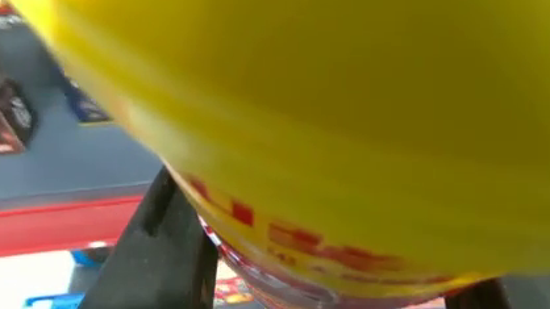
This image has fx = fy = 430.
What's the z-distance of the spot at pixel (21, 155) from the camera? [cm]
34.5 cm
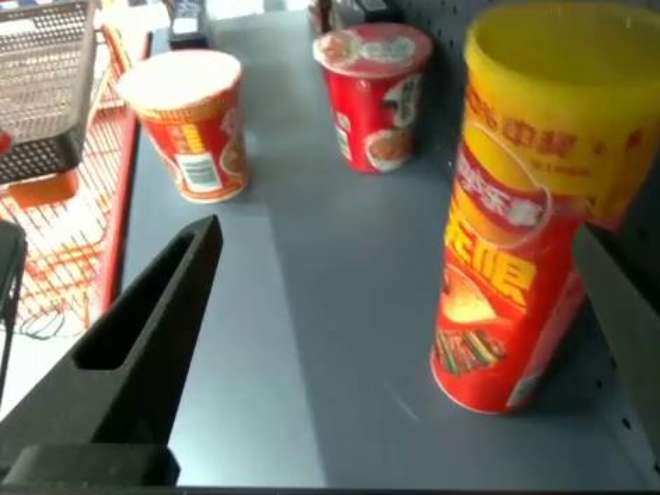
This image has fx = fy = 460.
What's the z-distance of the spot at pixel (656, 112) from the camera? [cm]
12.9 cm
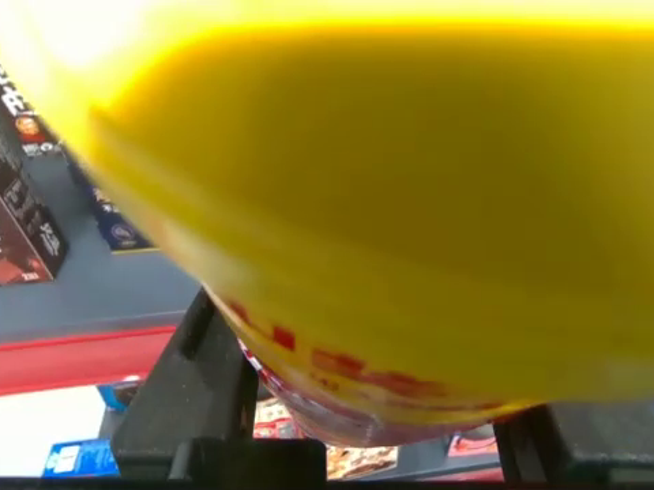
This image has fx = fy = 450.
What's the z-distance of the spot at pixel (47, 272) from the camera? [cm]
32.7 cm
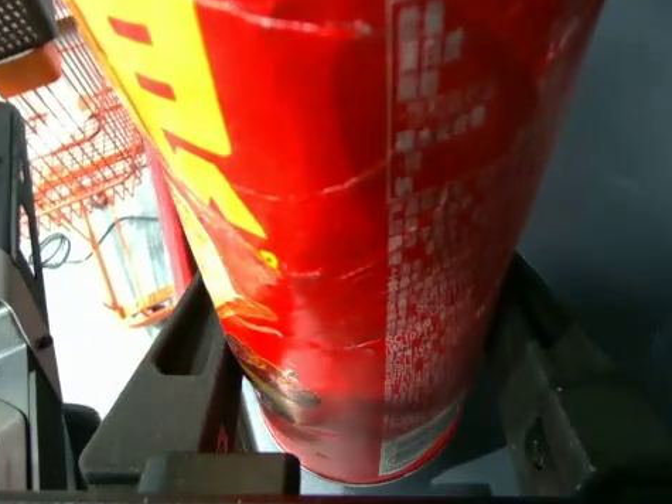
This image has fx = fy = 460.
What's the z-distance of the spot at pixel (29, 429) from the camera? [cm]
31.0 cm
